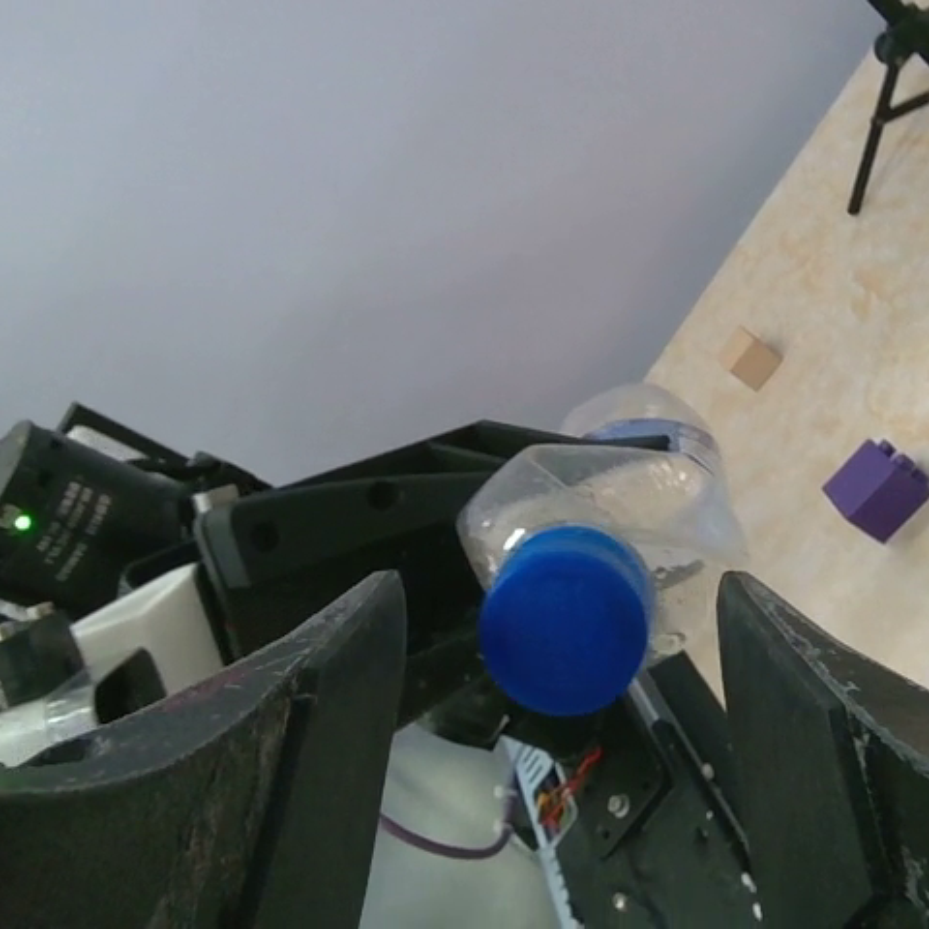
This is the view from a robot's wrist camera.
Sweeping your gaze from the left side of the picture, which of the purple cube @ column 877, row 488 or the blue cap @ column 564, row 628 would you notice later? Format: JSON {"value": "the purple cube"}
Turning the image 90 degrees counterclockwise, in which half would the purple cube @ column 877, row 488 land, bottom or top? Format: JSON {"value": "top"}
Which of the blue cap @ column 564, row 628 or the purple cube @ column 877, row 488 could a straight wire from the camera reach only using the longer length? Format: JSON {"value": "the purple cube"}
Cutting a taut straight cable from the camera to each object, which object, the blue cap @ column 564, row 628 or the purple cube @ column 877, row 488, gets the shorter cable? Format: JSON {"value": "the blue cap"}
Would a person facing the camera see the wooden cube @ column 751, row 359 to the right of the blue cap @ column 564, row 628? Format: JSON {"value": "no"}
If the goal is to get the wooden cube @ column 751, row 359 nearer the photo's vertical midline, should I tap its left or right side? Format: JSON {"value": "right"}
